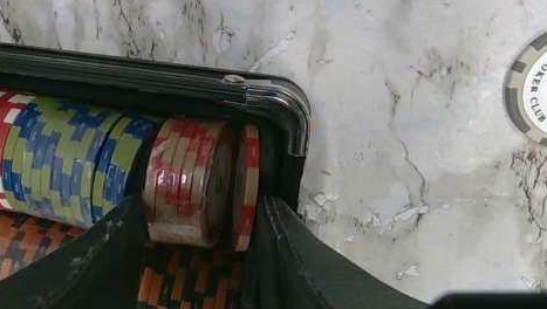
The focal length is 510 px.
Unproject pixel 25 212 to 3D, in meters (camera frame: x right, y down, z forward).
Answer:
(-0.079, 0.018, 0.154)

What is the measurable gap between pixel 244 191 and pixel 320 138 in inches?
1.90

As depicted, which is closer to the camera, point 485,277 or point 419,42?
point 419,42

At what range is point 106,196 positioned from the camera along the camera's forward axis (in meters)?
0.14

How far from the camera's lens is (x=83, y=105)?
0.492ft

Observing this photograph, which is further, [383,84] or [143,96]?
[383,84]

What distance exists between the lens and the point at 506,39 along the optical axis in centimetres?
16.6

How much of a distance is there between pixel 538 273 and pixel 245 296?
0.11 metres

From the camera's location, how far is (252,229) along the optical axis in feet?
0.49

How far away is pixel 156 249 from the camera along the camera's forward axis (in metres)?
0.16

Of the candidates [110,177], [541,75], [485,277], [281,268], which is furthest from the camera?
[485,277]

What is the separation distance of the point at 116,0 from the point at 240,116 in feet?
0.22

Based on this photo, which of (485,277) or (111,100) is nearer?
(111,100)

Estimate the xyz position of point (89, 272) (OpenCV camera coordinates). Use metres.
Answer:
(-0.032, 0.021, 0.087)

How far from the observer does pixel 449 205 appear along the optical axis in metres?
0.18

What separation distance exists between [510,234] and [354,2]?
0.10 metres

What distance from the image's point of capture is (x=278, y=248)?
0.344 ft

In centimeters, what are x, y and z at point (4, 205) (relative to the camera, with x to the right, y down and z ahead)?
(-8.4, 1.6, 15.1)

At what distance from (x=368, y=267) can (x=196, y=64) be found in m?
0.10

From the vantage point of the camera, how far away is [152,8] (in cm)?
17.2

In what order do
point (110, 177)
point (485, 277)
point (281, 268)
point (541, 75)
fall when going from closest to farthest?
point (281, 268) < point (110, 177) < point (541, 75) < point (485, 277)

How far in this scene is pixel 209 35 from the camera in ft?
0.57
